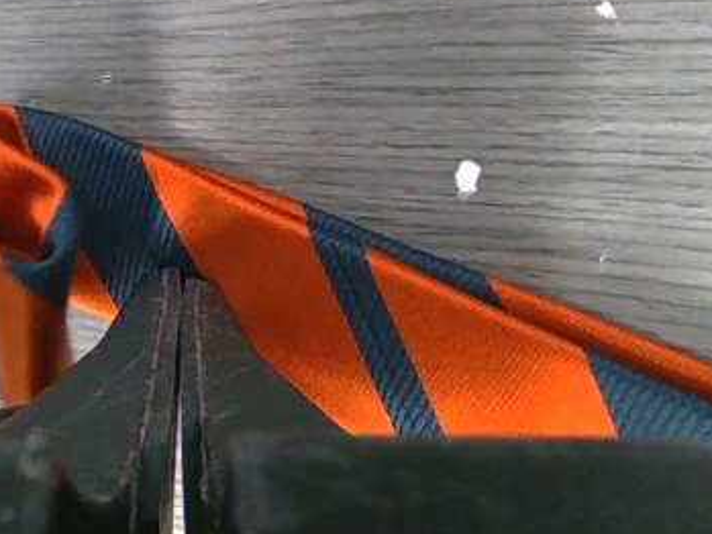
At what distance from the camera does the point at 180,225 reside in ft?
0.46

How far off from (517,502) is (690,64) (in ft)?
0.30

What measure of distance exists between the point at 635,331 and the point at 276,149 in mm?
58

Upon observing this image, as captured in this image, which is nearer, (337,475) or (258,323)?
(337,475)

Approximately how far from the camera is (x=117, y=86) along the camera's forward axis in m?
0.14

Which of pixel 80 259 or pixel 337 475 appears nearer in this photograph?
pixel 337 475

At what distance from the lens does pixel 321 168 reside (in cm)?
13.7

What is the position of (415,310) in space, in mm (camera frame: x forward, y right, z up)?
(134, 8, -6)

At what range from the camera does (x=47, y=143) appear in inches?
5.59

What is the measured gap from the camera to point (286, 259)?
5.38 inches

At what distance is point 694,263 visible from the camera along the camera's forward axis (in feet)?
0.41

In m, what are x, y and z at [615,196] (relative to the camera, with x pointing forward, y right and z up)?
(0.125, 0.034, 0.010)

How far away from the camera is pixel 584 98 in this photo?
0.395 feet

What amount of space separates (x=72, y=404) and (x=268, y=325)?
0.06 metres

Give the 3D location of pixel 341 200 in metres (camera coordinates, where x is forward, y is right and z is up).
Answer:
(0.138, -0.003, 0.010)

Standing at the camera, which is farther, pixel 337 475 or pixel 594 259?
pixel 594 259

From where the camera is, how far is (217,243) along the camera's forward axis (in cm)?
13.9

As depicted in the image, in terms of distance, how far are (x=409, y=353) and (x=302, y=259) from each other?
0.02m

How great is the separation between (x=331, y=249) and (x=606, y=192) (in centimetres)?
3.9

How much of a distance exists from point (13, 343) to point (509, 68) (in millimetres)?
88

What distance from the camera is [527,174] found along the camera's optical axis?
127 millimetres
